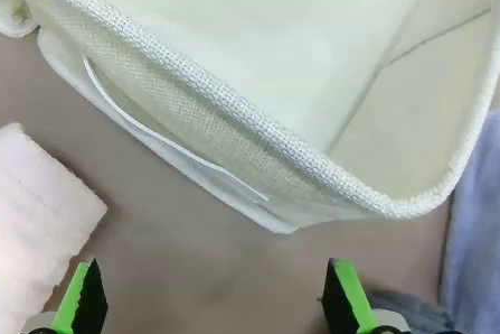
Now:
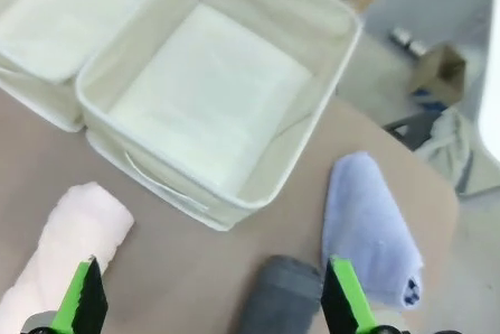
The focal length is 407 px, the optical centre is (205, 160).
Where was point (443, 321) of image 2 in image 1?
hidden
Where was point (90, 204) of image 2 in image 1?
[6, 168]
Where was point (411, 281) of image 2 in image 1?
out of view
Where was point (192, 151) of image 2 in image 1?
[235, 78]
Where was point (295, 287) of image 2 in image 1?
out of view
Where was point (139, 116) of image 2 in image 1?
[138, 10]
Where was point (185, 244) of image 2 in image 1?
[210, 255]
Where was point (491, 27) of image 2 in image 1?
out of view
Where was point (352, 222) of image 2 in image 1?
out of view
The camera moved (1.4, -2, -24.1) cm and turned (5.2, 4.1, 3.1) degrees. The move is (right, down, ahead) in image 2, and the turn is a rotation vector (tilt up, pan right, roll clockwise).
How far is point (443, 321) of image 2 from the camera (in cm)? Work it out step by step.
Same point in image 1: hidden, so can't triangulate
Depth by eye ≈ 151.5 cm
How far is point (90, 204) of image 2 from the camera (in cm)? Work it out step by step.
Same point in image 1: (6, 168)
Lens distortion: too large to triangulate
Depth by eye ≈ 40.4 cm
